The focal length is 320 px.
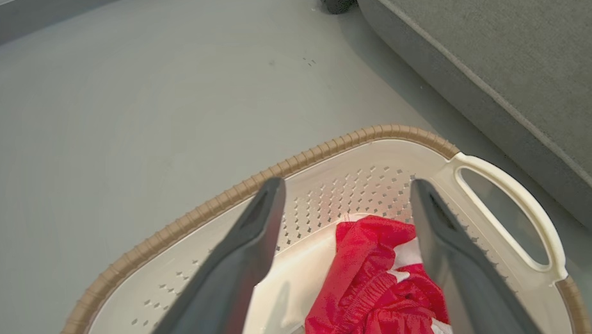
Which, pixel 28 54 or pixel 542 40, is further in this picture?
pixel 28 54

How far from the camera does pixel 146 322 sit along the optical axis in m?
0.219

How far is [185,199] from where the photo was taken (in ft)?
1.256

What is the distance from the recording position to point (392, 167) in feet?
0.884

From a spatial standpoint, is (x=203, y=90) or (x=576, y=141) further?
(x=203, y=90)

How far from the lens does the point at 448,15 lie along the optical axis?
12.28 inches

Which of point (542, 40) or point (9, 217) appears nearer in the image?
point (542, 40)

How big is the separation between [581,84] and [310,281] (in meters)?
0.310

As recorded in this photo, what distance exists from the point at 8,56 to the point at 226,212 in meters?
0.469

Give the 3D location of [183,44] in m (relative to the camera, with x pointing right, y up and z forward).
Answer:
(-0.173, 0.190, 0.513)

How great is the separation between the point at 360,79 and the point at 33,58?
464 millimetres

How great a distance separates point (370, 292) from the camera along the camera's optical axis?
0.844 feet

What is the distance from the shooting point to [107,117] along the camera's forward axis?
1.424ft

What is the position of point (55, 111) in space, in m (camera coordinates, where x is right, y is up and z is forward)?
(-0.305, 0.070, 0.432)

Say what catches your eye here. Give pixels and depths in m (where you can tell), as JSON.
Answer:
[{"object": "clothing", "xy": [370, 309], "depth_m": 0.246}, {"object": "basket", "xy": [185, 220]}, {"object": "seat", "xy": [568, 66], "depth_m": 0.239}]

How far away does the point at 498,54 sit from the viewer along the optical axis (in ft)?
0.936

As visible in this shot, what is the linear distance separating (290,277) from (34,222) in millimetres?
279

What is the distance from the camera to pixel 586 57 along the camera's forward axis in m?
0.226
